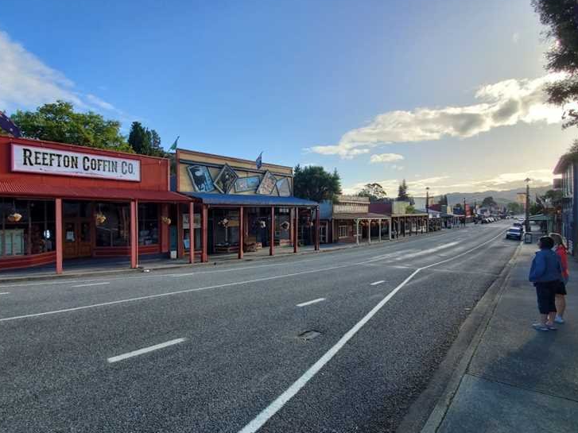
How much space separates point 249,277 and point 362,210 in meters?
33.8

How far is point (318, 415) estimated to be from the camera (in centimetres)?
384

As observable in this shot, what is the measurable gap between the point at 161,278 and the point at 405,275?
1040cm

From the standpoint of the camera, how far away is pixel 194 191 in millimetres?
22373

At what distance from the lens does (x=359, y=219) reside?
1561 inches

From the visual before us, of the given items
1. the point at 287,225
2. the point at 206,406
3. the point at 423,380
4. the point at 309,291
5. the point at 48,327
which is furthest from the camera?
the point at 287,225

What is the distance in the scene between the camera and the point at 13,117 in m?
35.5

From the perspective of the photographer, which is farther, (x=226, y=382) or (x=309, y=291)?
(x=309, y=291)

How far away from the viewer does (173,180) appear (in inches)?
882

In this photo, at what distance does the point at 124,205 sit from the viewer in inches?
797

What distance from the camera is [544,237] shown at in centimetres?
701

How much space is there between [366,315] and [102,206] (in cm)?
1748

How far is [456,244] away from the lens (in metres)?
36.1

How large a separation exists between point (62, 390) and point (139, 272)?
39.6ft

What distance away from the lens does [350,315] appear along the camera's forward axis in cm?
809

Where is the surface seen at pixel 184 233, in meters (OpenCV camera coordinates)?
(-6.99, 1.11, 21.64)

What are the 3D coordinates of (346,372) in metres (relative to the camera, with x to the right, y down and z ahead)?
(0.84, 2.33, 5.01)

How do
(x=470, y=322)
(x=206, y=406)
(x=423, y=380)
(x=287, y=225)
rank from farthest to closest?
(x=287, y=225), (x=470, y=322), (x=423, y=380), (x=206, y=406)

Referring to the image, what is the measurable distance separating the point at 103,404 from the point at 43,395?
88cm

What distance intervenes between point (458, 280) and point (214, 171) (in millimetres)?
16828

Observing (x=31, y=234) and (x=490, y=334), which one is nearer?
(x=490, y=334)

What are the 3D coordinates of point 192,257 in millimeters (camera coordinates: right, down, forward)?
(-5697, 2375, 19075)

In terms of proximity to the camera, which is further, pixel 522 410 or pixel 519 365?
pixel 519 365
